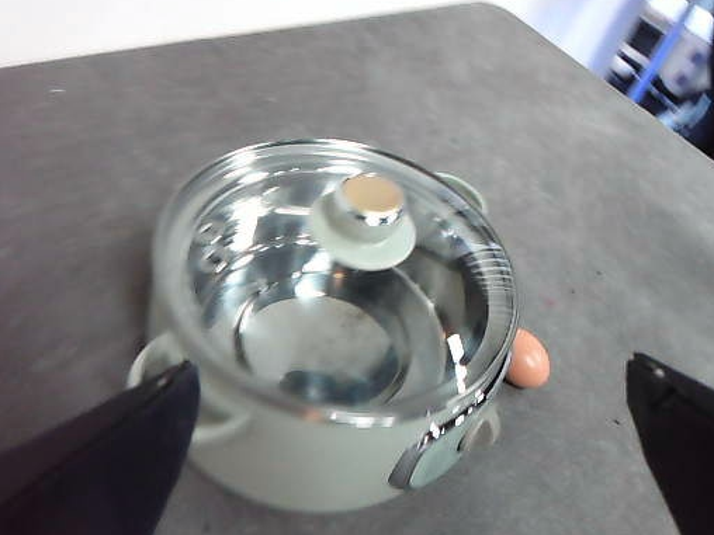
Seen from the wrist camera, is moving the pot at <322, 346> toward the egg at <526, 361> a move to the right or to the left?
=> right
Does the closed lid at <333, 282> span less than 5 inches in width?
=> nope
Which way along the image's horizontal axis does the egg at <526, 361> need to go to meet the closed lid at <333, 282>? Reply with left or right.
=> left
